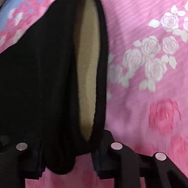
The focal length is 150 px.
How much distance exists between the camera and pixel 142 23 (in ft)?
0.53

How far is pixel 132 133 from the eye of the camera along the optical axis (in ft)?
0.53

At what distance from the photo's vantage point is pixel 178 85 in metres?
0.14

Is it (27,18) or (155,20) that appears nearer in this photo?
(155,20)

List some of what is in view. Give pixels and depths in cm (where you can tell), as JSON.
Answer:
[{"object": "pants", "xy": [31, 77]}, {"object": "bedspread", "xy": [179, 92], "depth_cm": 13.9}]

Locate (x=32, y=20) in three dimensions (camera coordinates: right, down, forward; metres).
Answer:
(-0.133, -0.162, 0.279)

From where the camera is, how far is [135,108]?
0.16 meters

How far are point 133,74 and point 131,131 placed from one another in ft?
0.21

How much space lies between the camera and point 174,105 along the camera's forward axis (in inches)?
5.58

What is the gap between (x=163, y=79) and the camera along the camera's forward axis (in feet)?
0.49

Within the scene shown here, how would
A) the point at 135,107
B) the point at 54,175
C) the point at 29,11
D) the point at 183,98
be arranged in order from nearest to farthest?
the point at 183,98
the point at 135,107
the point at 54,175
the point at 29,11

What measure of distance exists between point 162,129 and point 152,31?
0.11 metres

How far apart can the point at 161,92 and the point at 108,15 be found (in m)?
0.12

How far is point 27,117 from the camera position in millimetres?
225

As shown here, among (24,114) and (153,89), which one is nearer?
(153,89)

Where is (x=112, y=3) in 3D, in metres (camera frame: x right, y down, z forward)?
(0.031, -0.126, 0.182)

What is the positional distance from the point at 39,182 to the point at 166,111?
24.7cm

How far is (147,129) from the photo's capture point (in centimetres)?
15.4
